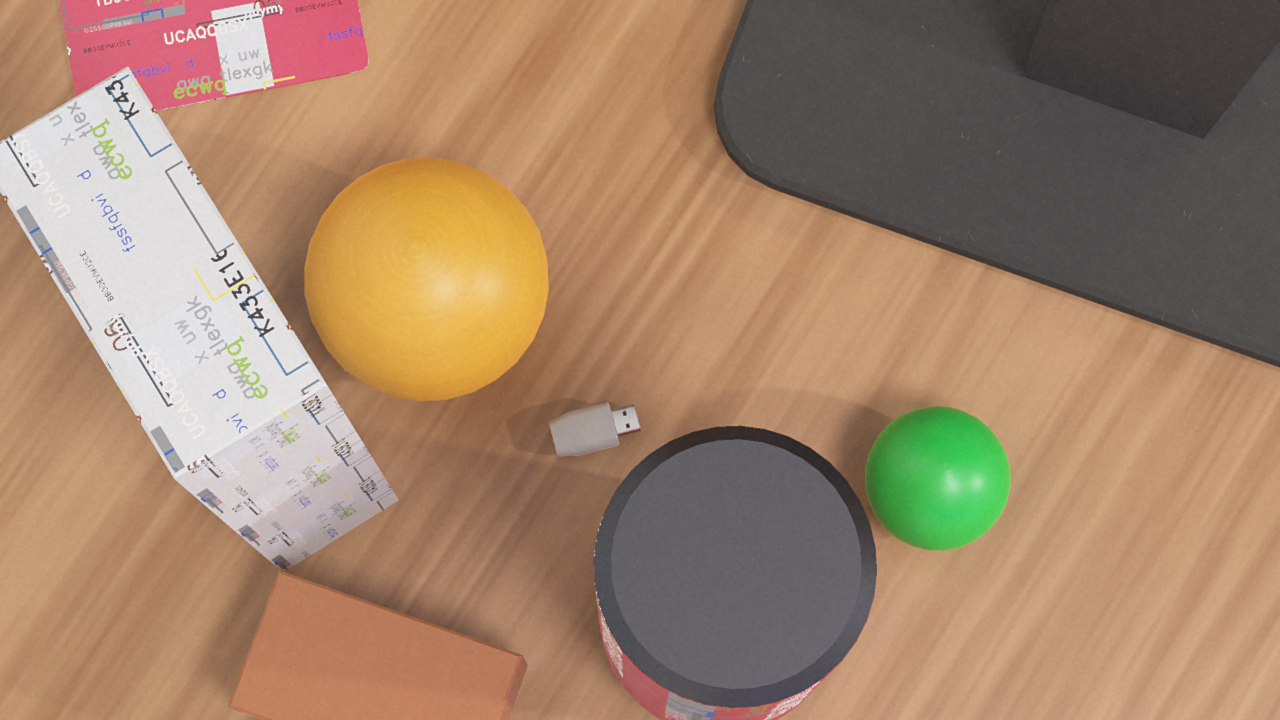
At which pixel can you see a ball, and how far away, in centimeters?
(426, 279), 63.6 centimeters

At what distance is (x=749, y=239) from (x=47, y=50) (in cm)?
21.4

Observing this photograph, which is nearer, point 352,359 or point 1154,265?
point 352,359

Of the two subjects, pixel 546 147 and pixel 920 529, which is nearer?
pixel 920 529

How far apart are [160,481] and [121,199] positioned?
0.173m

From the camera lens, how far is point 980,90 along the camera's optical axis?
0.706 metres

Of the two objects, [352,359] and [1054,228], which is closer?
[352,359]

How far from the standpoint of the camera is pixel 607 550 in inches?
22.30

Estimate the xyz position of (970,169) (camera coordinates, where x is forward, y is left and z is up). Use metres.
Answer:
(0.701, -0.095, 0.055)

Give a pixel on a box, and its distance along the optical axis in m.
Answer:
(187, 324), 0.529 m

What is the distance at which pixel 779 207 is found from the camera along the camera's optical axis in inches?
27.91

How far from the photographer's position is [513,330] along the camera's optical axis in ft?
2.141

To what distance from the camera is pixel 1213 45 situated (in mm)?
638

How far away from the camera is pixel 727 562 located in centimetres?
56.5

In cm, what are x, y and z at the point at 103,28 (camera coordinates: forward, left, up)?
(71.9, 15.8, 9.7)

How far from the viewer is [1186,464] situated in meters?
0.694

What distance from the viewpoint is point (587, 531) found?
68.9cm

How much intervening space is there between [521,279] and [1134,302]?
6.98 inches
